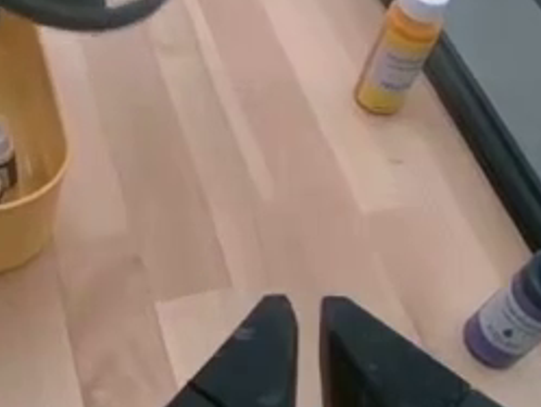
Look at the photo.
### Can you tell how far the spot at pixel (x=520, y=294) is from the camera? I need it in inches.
About 14.1in from the camera.

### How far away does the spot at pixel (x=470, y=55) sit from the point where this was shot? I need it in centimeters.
The depth is 186.3cm.

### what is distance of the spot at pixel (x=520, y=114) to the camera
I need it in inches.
Somewhere near 69.6in.

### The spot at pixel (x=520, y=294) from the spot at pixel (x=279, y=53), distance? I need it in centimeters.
Around 25.0cm.

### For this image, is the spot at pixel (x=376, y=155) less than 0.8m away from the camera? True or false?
true

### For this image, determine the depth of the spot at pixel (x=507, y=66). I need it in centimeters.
186.9cm from the camera.

